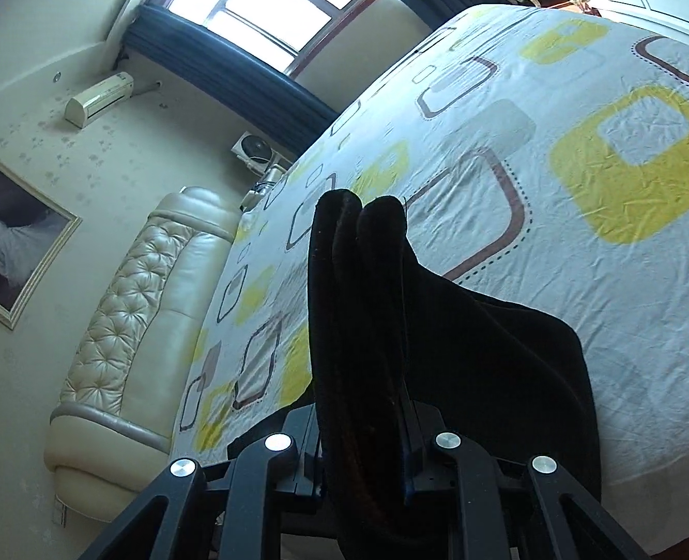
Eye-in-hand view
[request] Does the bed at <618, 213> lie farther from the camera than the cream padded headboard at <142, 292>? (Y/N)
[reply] N
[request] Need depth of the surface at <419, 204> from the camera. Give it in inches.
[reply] about 20.9 inches
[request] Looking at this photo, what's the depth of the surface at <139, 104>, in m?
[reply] about 2.256 metres
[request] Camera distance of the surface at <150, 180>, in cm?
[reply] about 198.8 centimetres
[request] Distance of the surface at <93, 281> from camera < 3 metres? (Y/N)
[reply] Y
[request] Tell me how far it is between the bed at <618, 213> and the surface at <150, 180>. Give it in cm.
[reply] about 257.4 centimetres
